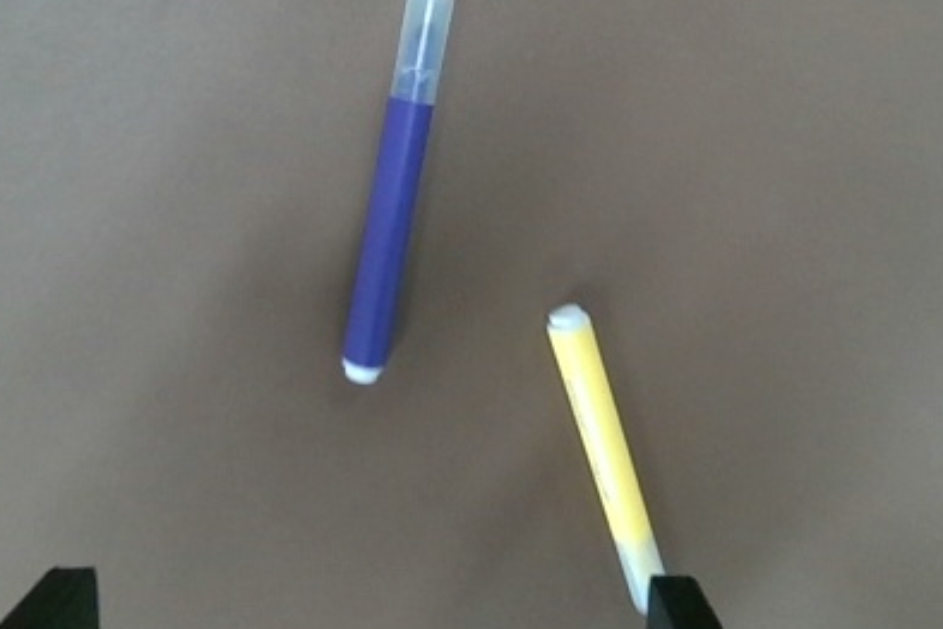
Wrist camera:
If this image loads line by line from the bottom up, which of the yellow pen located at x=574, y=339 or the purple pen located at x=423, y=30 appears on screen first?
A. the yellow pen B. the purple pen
A.
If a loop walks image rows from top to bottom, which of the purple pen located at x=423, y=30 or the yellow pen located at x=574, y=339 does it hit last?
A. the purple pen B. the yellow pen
B.
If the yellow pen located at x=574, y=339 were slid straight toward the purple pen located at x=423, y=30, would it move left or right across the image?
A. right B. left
B.
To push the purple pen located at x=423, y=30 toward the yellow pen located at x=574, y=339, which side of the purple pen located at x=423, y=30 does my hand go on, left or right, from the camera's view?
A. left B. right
A.
